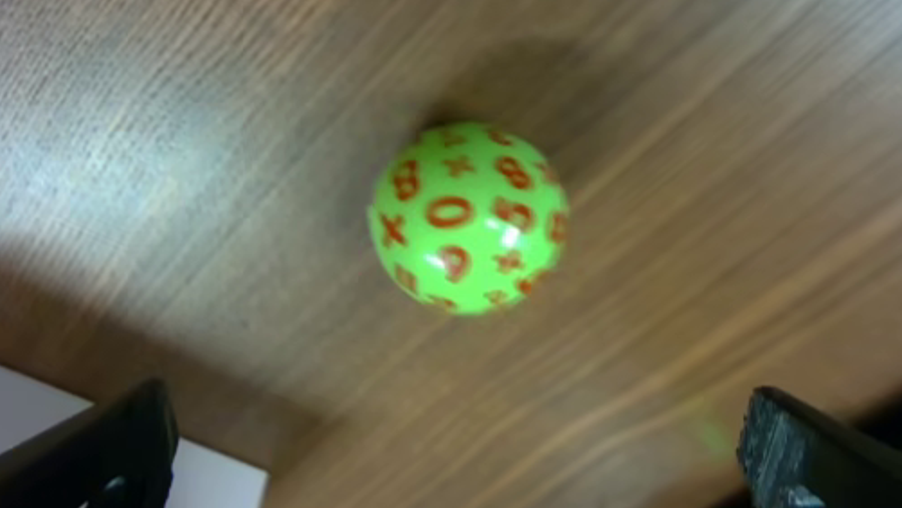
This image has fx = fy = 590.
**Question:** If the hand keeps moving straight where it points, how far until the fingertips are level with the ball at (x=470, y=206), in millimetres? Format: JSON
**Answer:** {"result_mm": 83}

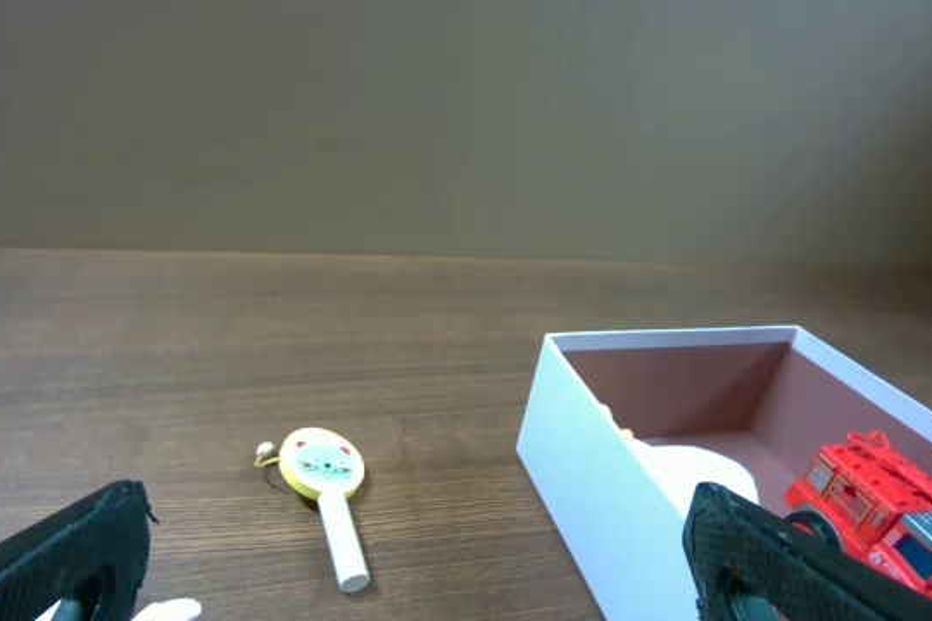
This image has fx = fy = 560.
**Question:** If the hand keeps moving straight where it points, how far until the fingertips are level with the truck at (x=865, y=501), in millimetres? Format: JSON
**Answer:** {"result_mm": 140}

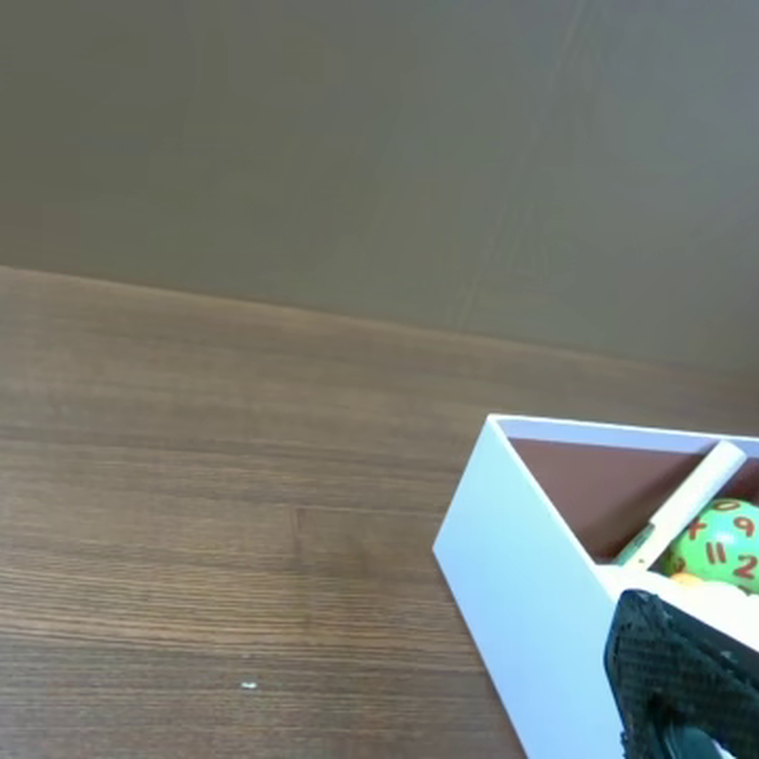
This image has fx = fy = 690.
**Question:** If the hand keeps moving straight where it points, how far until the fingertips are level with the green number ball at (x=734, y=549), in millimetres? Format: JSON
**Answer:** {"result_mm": 201}

